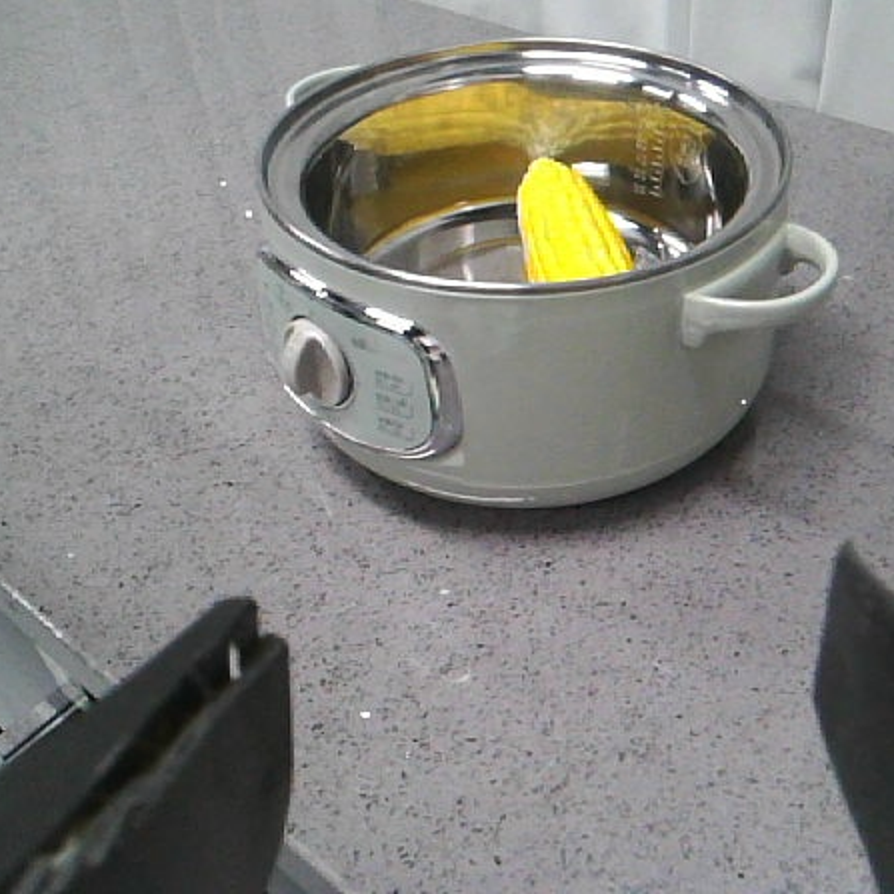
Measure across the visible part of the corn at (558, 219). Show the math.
True span ~ 4.2 cm
Opposite edges: (521, 225), (604, 212)
Apparent span = sqrt((604 - 521)**2 + (225 - 212)**2) = 84 px
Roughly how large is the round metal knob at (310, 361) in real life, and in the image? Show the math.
True span ~ 3.9 cm
Opposite edges: (291, 322), (333, 407)
Apparent span = sqrt((333 - 291)**2 + (407 - 322)**2) = 95 px
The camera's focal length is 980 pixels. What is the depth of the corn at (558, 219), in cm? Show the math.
Depth = focal length * true span / apparent span = 980 * 4.2 / 84 = 49.0 cm
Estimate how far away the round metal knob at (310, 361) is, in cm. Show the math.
Depth = focal length * true span / apparent span = 980 * 3.9 / 95 = 40.2 cm
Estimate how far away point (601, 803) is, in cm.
35.1
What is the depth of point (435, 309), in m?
0.37
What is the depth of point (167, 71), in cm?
84.7
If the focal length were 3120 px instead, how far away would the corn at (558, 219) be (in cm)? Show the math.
Depth = focal length * true span / apparent span = 3120 * 4.2 / 84 = 156.0 cm
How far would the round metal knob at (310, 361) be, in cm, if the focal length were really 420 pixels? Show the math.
Depth = focal length * true span / apparent span = 420 * 3.9 / 95 = 17.2 cm
